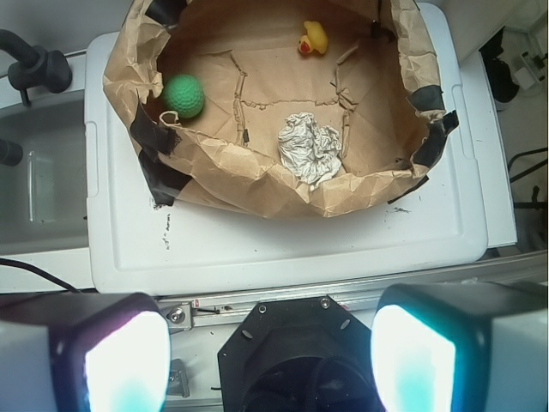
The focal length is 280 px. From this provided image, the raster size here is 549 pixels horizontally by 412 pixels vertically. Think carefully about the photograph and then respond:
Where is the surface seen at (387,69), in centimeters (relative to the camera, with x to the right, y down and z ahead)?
(13.5, -14.9, 29.2)

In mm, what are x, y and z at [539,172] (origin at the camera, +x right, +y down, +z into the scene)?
(320, -44, 291)

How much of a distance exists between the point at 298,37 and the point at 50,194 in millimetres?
326

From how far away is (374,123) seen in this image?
0.295 m

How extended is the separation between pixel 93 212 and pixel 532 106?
0.513m

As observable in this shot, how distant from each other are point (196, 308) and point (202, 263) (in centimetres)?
4.6

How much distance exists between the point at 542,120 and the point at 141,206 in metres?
0.470

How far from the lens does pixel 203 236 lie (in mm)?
291

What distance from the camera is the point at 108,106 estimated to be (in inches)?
11.92

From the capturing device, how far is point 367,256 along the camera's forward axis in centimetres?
28.7

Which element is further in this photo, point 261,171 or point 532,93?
point 532,93

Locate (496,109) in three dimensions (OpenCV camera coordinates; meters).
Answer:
(0.265, -0.113, 0.295)

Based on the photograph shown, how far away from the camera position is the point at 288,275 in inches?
11.31

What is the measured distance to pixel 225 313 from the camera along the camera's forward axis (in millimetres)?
285

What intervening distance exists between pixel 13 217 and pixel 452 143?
1.628 feet

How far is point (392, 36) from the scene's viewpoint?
268 mm

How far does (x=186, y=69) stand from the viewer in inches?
12.02

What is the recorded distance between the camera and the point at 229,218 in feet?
0.958

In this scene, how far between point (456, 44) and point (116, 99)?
34.9 centimetres

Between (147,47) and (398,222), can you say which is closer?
(147,47)

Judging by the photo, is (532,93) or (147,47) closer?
(147,47)
